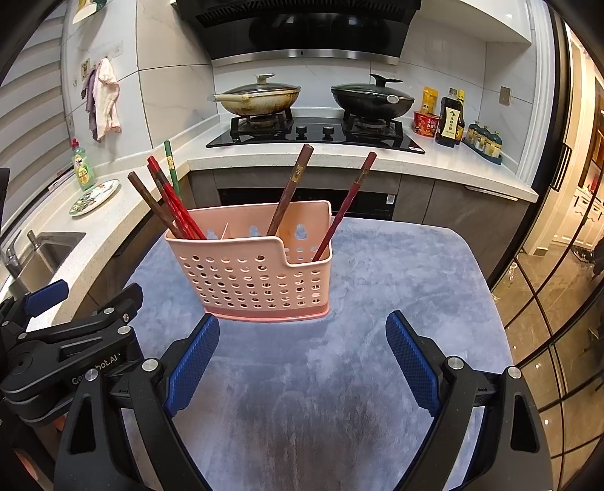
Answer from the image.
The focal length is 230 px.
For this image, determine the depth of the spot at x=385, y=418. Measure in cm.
20.6 centimetres.
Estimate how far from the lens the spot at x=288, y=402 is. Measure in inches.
The camera is 9.1 inches from the spot at x=288, y=402.
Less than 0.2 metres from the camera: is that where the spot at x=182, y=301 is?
no
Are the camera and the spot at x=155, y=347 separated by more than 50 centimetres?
no
